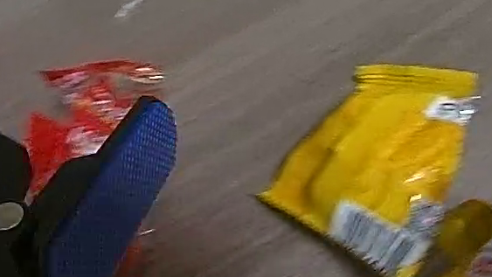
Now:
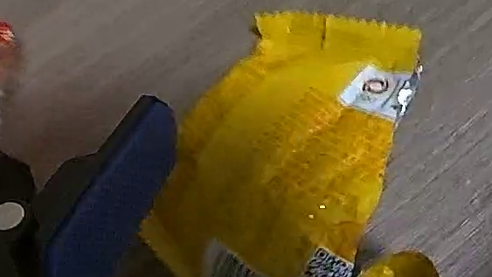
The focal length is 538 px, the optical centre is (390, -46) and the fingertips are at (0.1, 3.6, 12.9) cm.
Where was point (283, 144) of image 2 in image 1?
[391, 139]
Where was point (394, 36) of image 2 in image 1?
[459, 77]
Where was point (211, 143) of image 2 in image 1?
[343, 140]
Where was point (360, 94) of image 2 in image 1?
[438, 111]
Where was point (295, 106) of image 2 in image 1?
[396, 117]
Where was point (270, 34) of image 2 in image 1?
[368, 79]
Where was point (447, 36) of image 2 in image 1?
out of view
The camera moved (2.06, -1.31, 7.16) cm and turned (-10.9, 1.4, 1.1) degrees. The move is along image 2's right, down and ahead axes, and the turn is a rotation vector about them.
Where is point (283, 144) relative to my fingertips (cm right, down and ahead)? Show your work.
Match in image 1: (391, 139)
Lens distortion: large, but it has little effect on this depth
With the camera's turn undone = (391, 139) rotated by (10.9, -1.4, -1.1) degrees = (381, 30)
Shift in y = 30 - 144 = -114 px
Pixels from centre = 30 - (-46) = 76 px
Depth = (focal length * move down - pixels from centre * move ahead) / shift = (538 * (-1.31) - 76 * 7.16) / (-114) = (-704.78 - 544.16) / (-114) = -1248.94 / (-114) = 11.0 cm
Right of the camera: about -2.3 cm
Down from the camera: about 4.1 cm
Offset = (right, down, depth) - fingertips = (-2.3, 4.1, 11.0) - (0.1, 3.6, 12.9) = (-2.4, 0.5, -1.9) cm
Between the fingers? maybe
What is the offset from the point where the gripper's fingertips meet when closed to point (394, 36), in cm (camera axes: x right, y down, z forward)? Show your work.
Match in image 1: (459, 77)
Lens distortion: small
With the camera's turn undone = (459, 77) rotated by (10.9, -1.4, -1.1) degrees = (445, -29)
Shift in y = -29 - 36 = -65 px
Pixels from centre = -29 - (-46) = 17 px
Depth = (focal length * move down - pixels from centre * move ahead) / shift = (538 * (-1.31) - 17 * 7.16) / (-65) = (-704.78 - 121.72) / (-65) = -826.5 / (-65) = 12.7 cm
Right of the camera = (x - centre x) * depth / focal length = (394 - 390) * 12.7 / 538 = 0.1 cm
Down from the camera = (y - centre y) * depth / focal length = (36 - (-46)) * 12.7 / 538 = 1.9 cm
Offset = (right, down, depth) - fingertips = (0.1, 1.9, 12.7) - (0.1, 3.6, 12.9) = (0.0, -1.7, -0.2) cm
Between the fingers? maybe
